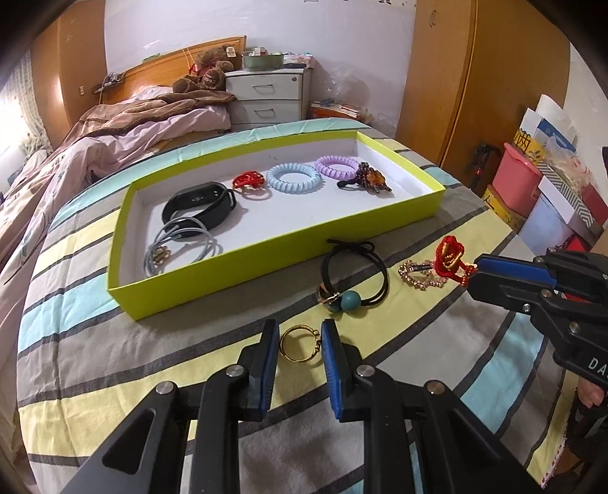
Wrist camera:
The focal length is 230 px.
Q: Is the distance from the camera to the point at [316, 127] smaller than the distance from the camera to the striped bedspread at [114, 342]? Return a boolean.
A: False
Q: Which has the larger depth value, the point at [395, 216] or the point at [373, 314]?
A: The point at [395, 216]
Q: From this vantage point, how far off is the lime-green tray at [266, 262]? Roughly is fine.
A: ~14 centimeters
Q: Between the striped bedspread at [114, 342] and the point at [247, 311], how far is it? Roughly is fine.
A: ~10 centimeters
Q: What's the range from the camera to the point at [208, 168]? Roughly is fine.
A: ~22 centimeters
Q: Range to the point at [247, 311]? Roughly is fine.
A: ~14 centimeters
Q: In terms of distance to the camera, which is greater: the point at [483, 385] or the point at [156, 390]?
A: The point at [483, 385]
